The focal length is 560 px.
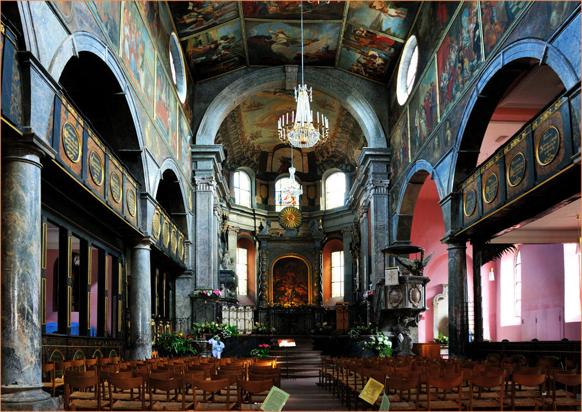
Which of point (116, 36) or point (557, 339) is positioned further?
point (557, 339)

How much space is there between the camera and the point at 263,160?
31.9 m

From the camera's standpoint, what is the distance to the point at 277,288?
1198 inches

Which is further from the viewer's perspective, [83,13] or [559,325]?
[559,325]

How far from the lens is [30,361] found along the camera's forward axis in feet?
21.8

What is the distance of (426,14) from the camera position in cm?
1684

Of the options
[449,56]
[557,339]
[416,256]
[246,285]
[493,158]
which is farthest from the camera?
[246,285]

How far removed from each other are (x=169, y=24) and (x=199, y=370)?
1274 cm

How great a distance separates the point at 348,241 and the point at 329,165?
479cm

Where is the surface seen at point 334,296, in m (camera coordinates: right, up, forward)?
(2.35, -4.90, 30.50)

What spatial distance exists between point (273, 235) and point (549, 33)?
73.4 feet

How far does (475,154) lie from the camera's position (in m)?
13.7

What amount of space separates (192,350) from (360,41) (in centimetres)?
1196

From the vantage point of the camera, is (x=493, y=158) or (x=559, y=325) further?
(x=559, y=325)

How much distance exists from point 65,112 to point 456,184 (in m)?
9.40

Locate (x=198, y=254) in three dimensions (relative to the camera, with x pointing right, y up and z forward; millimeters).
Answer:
(-3387, -1773, 20547)

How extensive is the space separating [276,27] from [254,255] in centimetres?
1452

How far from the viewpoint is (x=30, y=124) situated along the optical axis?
701 centimetres

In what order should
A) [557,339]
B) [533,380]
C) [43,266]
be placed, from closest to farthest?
[533,380], [43,266], [557,339]

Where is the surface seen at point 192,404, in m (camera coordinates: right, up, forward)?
(-1.12, -2.25, 6.39)

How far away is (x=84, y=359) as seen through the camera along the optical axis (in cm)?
866

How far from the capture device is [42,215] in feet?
30.3

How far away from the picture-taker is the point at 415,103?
17828 mm
